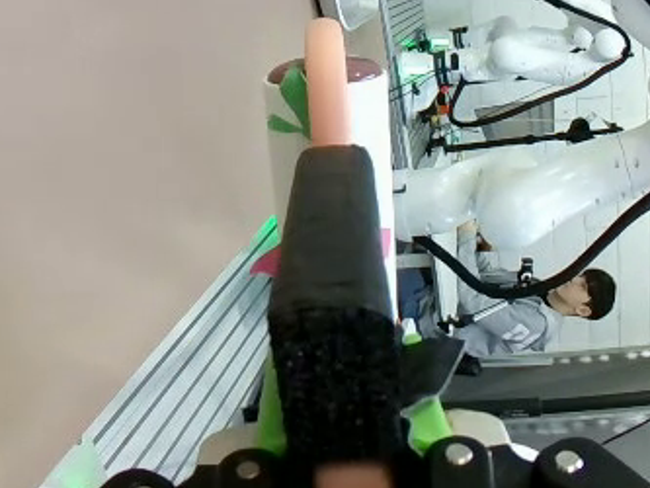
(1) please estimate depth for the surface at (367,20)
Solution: It's roughly 106.5 centimetres from the lens.
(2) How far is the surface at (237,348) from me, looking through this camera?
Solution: The surface at (237,348) sits about 89.8 centimetres away.
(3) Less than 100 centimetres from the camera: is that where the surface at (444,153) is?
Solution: Nope
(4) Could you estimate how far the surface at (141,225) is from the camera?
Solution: Looks like 44.5 centimetres.
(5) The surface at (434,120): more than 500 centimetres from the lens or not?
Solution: Nope
